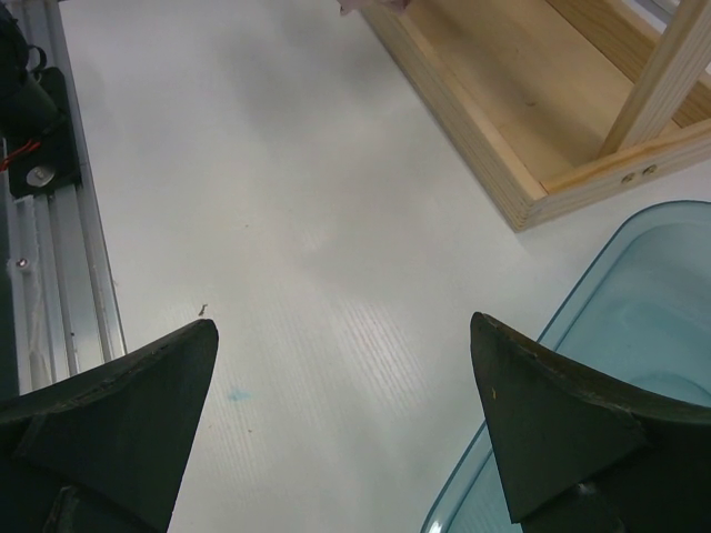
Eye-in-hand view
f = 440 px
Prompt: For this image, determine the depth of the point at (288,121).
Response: 49 centimetres

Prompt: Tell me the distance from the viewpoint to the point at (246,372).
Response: 36 centimetres

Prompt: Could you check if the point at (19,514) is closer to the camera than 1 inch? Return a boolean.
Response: false

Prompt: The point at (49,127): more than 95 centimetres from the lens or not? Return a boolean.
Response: false

